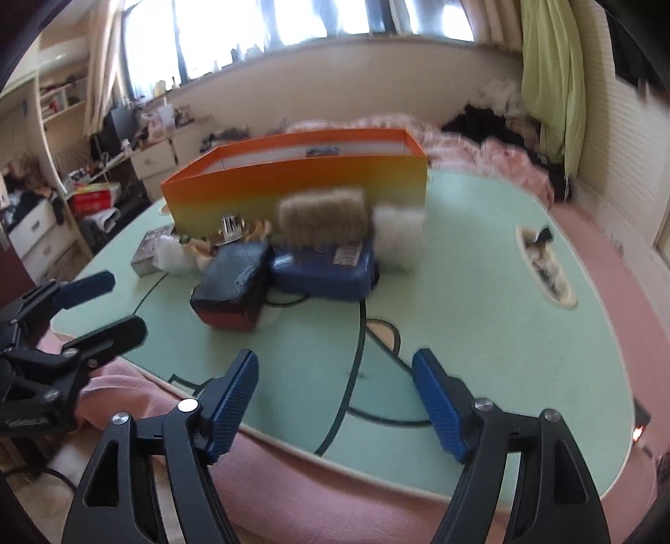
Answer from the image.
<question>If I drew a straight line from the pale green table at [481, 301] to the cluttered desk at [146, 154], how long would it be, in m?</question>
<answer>~1.616 metres</answer>
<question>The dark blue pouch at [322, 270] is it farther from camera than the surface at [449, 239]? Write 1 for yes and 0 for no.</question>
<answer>0</answer>
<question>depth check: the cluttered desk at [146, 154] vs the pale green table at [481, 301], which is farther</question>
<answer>the cluttered desk</answer>
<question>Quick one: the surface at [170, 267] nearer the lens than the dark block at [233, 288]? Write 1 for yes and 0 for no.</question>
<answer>0</answer>
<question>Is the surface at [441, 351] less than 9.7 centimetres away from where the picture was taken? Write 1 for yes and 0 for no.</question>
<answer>0</answer>
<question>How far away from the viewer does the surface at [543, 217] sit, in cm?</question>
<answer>~21.9 centimetres</answer>
